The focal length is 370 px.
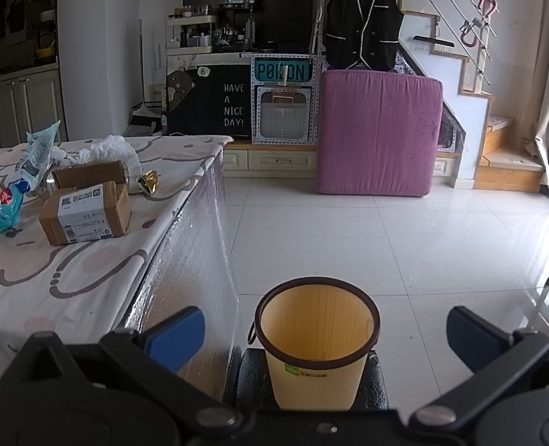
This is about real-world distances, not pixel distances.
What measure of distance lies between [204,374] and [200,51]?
2.147 m

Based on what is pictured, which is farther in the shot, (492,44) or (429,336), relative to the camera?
(492,44)

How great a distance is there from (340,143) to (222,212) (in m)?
1.455

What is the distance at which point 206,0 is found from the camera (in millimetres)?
2370

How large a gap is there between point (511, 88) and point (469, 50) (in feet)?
2.498

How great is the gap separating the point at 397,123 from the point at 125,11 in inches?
82.43

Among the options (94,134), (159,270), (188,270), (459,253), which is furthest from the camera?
(94,134)

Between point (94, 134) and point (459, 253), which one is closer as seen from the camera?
point (459, 253)

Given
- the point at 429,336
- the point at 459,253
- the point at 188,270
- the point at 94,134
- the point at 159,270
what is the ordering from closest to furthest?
the point at 159,270
the point at 188,270
the point at 429,336
the point at 459,253
the point at 94,134

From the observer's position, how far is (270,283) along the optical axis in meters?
1.633

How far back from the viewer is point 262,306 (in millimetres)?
756

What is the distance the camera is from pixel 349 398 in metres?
0.765

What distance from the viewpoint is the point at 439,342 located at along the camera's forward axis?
4.227ft

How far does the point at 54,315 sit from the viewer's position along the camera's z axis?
378 mm

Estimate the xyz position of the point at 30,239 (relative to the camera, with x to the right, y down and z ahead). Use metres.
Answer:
(-0.408, 0.027, 0.527)

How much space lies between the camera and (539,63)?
7.179 feet

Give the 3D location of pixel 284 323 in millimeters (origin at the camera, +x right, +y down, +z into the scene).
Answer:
(19, 226, 826)

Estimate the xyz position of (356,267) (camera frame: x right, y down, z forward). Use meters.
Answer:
(0.381, 0.210, 1.714)

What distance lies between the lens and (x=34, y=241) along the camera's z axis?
0.520 meters

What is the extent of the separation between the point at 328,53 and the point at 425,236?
1.215 meters

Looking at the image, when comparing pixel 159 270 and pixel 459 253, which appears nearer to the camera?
pixel 159 270

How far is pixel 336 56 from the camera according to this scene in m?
2.060

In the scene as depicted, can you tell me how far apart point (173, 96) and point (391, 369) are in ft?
7.102
